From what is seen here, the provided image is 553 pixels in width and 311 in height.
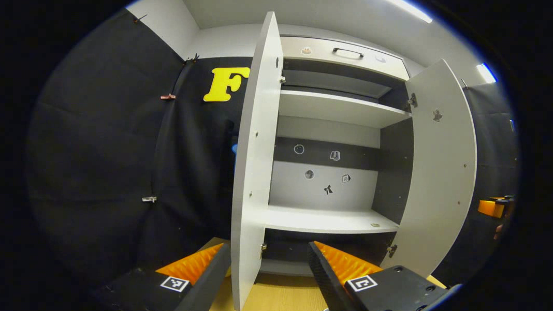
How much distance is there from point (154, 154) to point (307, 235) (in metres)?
0.997

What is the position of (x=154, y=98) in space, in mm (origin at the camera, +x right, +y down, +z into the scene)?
(-725, -417, 746)

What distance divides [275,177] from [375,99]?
67.4 cm

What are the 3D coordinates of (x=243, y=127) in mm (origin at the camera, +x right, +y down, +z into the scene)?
(-44, -43, 213)

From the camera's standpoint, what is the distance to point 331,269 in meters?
0.086

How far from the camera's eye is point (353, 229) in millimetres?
433

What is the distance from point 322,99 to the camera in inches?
20.30

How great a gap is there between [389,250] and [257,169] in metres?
0.586

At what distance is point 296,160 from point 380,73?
1.828 ft

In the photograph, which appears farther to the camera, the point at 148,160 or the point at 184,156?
the point at 184,156

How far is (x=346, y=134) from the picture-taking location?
0.728 meters

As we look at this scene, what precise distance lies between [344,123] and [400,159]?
1.069 ft

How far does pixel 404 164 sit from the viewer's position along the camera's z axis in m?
0.487

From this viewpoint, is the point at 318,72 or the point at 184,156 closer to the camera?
the point at 318,72

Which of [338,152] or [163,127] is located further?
[163,127]

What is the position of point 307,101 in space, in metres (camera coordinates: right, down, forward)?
(0.111, -0.216, 0.548)

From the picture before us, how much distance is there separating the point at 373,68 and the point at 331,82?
0.223m

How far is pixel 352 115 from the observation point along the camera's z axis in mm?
612

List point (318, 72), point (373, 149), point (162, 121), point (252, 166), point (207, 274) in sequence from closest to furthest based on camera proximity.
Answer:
point (207, 274) < point (252, 166) < point (318, 72) < point (373, 149) < point (162, 121)

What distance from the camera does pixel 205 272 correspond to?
79 mm

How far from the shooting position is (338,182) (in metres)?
0.716

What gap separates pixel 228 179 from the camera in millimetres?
946

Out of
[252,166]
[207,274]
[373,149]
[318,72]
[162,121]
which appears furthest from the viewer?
[162,121]
